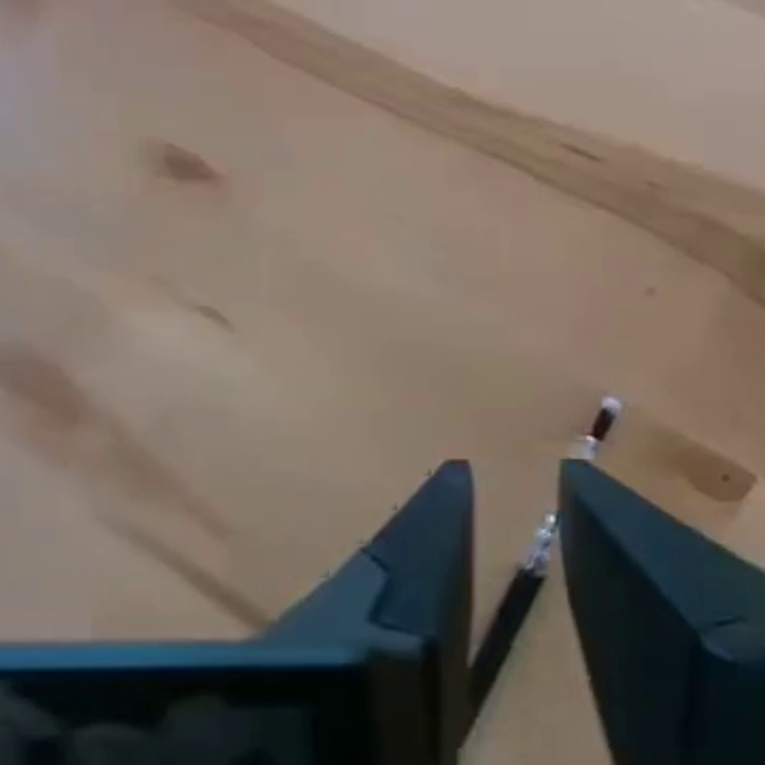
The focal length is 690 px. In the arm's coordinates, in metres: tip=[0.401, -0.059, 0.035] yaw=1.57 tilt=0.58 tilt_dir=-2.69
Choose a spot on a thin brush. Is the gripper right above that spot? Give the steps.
Thin brush: pixel (515, 610)
Where the gripper would land: (563, 491)
Gap right in the image ≈ -0.010 m
Gap up in the image ≈ -0.025 m
Image right, in the arm's axes = (cos(yaw), sin(yaw)) = (cos(1.57), sin(1.57)) = (0.001, 1.000)
Image up, in the arm's axes = (-sin(yaw), cos(yaw)) = (-1.000, 0.001)
Move = gap right × image right + gap up × image up = -0.010 × (0.001, 1.000) + (-0.025) × (-1.000, 0.001) = (0.025, -0.010) m
Goal = tip + move = (0.401, -0.059) + (0.025, -0.010) = (0.426, -0.069) m
Length of the move = √(0.025² + (-0.010)²) = 0.027 m
Lined up (within 0.02 m)? 0.027 ≥ 0.02, so no
